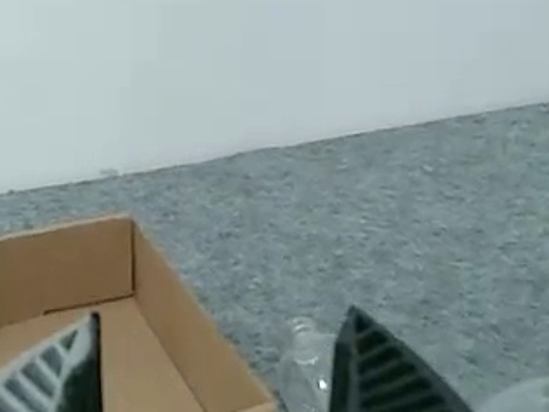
From the viewpoint of this photo, pixel (202, 124) is 662 mm away.
From the viewpoint of this photo, pixel (337, 72) is 701 mm away.
From the viewpoint of this photo, pixel (496, 164) is 710 mm away.
From the viewpoint of this photo, pixel (23, 317) is 480 mm away.
From the viewpoint of this photo, pixel (435, 223) is 625 mm away.
From the viewpoint of this photo, pixel (492, 39) is 767 mm away.
